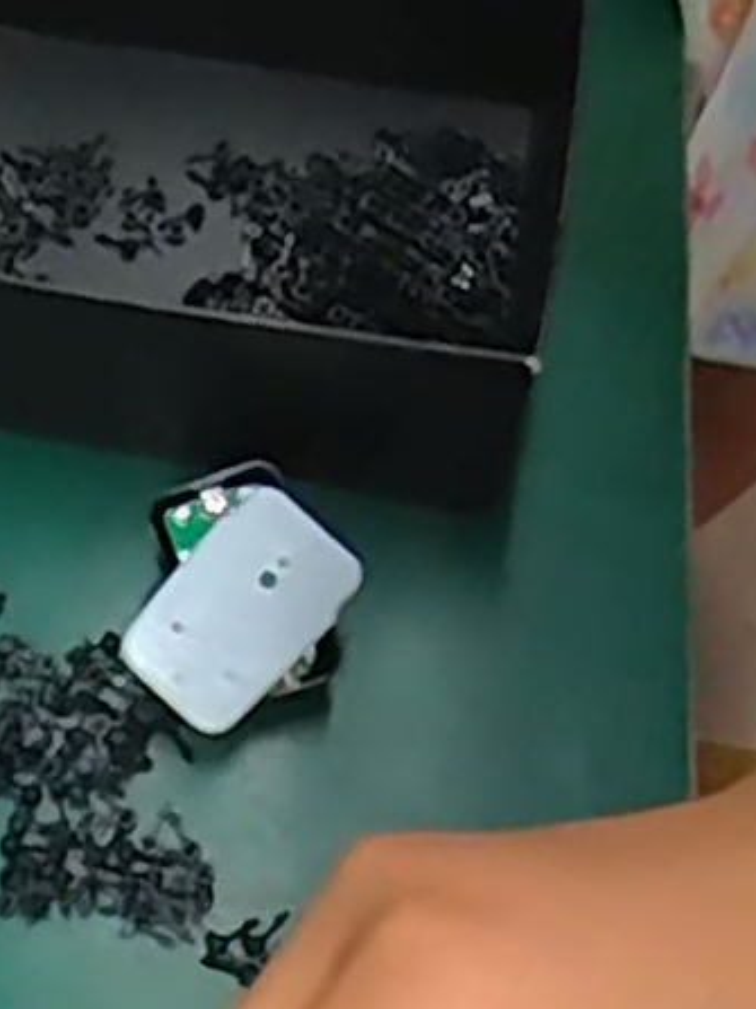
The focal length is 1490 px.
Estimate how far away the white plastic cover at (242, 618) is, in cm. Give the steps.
Edges: (306, 508), (143, 684)
Physical size ≈ 7.1 cm
Size in pixels = √((306 - 143)² + (684 - 508)²) = 240 px
Distance = focal length · physical size / size in pixels = 1490 · 7.1 / 240 = 44.1 cm
